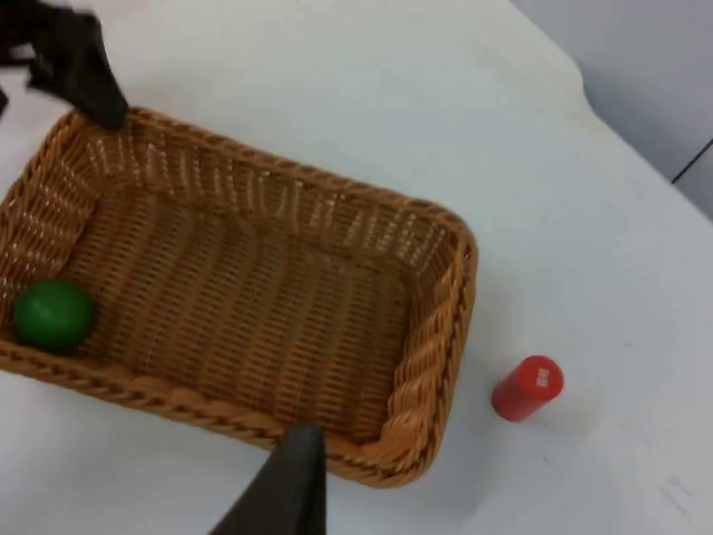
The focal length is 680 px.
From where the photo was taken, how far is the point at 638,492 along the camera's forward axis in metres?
0.461

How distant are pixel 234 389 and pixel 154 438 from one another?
58 millimetres

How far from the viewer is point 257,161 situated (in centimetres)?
45.3

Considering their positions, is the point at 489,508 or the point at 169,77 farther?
the point at 169,77

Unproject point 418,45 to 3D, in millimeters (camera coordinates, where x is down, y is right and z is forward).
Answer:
(-215, 56, 607)

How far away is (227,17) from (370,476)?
16.40 inches

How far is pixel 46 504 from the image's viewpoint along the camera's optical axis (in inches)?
16.18

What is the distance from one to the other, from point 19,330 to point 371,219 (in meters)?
0.235

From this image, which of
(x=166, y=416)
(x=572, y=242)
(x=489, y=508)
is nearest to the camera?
(x=166, y=416)

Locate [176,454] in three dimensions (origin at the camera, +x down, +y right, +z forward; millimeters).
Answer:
(106, -113, 433)

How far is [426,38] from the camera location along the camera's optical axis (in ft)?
2.005

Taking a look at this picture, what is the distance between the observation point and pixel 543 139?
0.581m

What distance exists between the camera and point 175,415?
383 millimetres

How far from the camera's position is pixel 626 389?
49.3 centimetres

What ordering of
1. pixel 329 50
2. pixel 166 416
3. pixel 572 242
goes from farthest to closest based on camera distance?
pixel 329 50, pixel 572 242, pixel 166 416

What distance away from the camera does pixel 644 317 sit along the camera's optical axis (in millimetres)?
520

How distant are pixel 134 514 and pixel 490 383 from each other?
0.249 metres

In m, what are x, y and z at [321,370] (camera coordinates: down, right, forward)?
(0.058, -0.023, 0.465)

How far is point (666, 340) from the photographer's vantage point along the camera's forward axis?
0.514m

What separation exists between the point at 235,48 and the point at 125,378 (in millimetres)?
319

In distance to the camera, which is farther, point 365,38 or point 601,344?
point 365,38

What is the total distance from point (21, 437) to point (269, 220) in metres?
0.213
